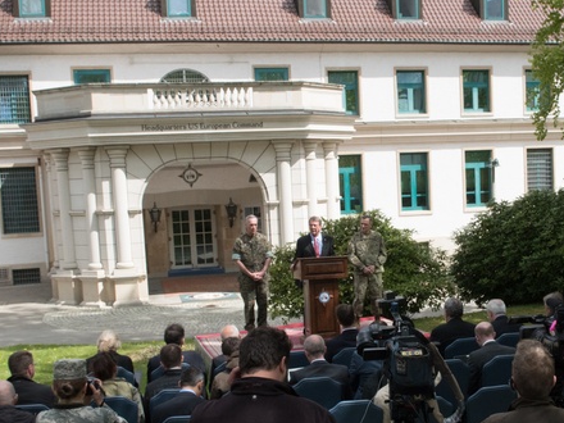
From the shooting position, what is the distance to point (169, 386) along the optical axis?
8.32 metres

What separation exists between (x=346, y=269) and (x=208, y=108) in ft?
37.3

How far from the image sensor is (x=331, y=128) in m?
25.0

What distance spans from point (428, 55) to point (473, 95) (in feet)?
7.21

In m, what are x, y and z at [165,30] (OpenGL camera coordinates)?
(-3.63, 5.75, -30.29)

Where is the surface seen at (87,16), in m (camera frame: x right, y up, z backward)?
(-6.07, 6.16, -30.43)

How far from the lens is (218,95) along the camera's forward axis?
24321 mm

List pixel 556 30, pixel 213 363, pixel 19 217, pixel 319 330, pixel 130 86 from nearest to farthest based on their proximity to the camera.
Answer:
pixel 213 363, pixel 319 330, pixel 556 30, pixel 130 86, pixel 19 217

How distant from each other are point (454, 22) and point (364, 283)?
19.6 meters

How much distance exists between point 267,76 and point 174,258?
6850mm

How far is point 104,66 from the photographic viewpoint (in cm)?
3003

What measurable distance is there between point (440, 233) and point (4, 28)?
616 inches

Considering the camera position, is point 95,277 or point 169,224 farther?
point 169,224

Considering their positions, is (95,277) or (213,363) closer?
(213,363)

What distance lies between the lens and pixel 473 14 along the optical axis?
32756 millimetres

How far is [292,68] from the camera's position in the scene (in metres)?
30.8

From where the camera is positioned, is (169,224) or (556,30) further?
(169,224)

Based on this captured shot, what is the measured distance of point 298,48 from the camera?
30816mm

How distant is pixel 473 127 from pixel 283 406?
29.6m

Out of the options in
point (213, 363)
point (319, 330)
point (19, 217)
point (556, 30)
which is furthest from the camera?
point (19, 217)

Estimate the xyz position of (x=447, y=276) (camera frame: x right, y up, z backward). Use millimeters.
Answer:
(3441, -1339, -18848)

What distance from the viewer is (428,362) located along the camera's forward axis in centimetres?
447

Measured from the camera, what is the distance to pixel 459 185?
32.5 metres
